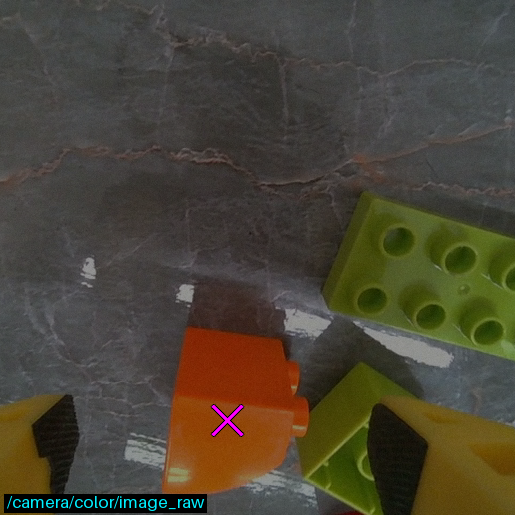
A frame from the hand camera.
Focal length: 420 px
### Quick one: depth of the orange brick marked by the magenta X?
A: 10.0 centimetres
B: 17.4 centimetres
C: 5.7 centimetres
A

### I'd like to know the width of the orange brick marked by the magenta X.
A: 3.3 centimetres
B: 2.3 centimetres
A

